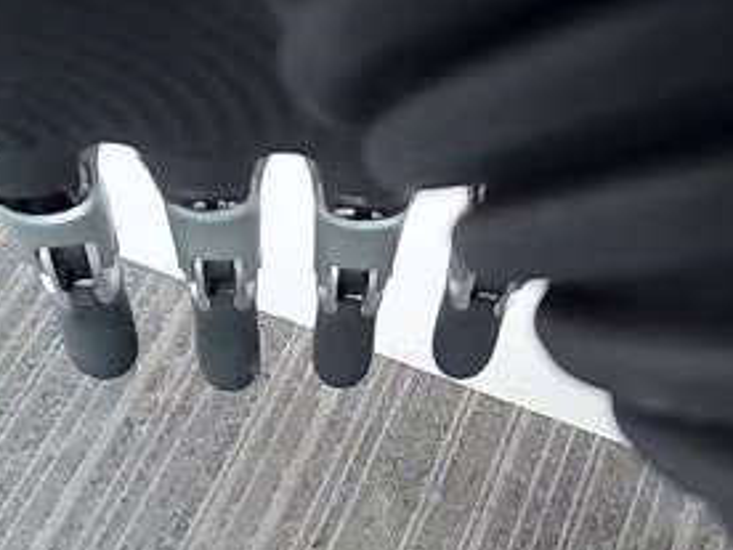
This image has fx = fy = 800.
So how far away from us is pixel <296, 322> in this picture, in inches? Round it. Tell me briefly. From the lens, pixel <296, 322> is about 27 inches away.
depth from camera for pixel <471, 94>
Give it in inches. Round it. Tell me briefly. The distance from the camera to pixel <471, 94> is 3 inches.
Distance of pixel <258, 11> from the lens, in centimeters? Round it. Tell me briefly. Relative to the camera, pixel <258, 11> sits at a depth of 8 centimeters.
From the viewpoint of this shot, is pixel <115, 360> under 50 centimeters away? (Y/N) Y
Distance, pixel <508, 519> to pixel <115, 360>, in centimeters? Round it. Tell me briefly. The actual distance between pixel <508, 519> and pixel <115, 360> is close to 45 centimeters.
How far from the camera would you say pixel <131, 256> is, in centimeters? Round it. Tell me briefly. From the viewpoint of this photo, pixel <131, 256> is 72 centimeters away.
